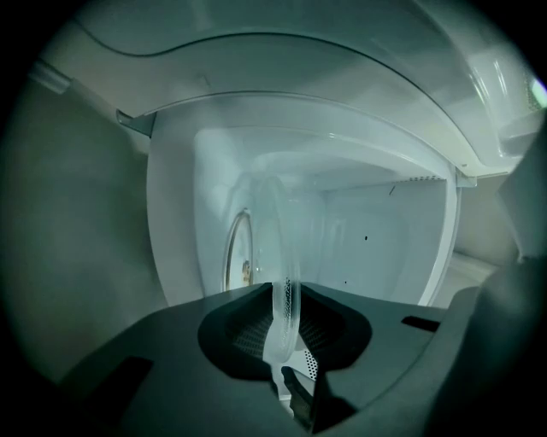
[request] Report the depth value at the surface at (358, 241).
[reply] Roughly 7.9 inches.
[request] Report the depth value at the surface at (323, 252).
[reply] Roughly 12.3 inches.
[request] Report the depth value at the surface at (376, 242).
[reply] Roughly 6.2 inches.
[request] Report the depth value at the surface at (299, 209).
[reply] Roughly 12.0 inches.
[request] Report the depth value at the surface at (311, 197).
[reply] Roughly 11.7 inches.
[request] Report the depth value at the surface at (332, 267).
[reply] Roughly 10.8 inches.
